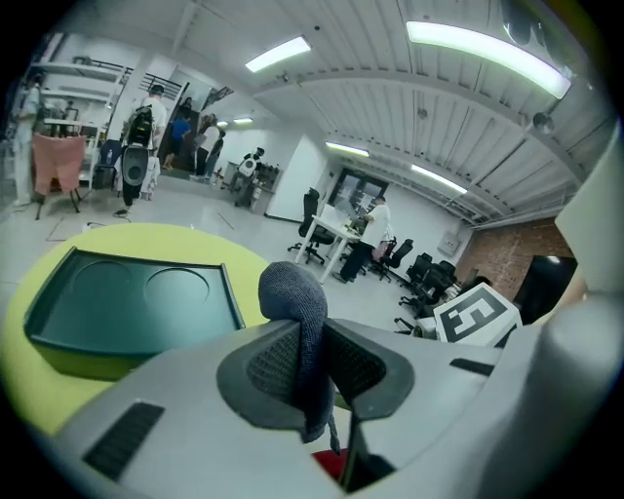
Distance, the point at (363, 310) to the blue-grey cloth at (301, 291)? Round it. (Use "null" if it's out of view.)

Somewhere around 2.1 metres.

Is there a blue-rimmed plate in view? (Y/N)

N

